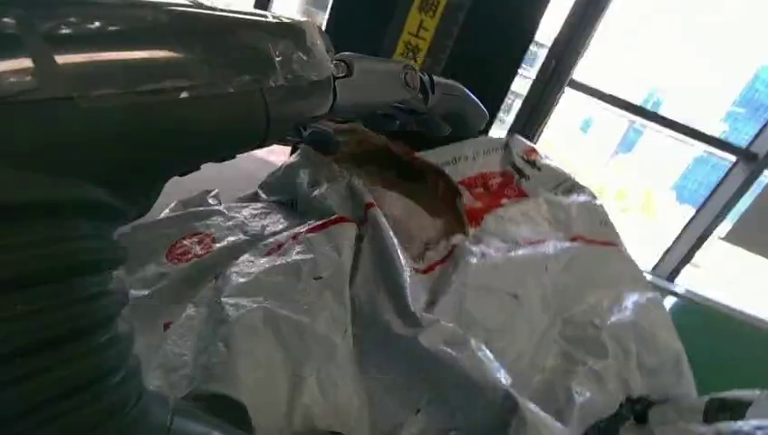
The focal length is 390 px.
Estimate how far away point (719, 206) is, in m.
1.790
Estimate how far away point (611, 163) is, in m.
1.943
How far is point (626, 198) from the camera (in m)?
1.978
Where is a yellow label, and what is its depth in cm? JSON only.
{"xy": [408, 45], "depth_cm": 27.8}
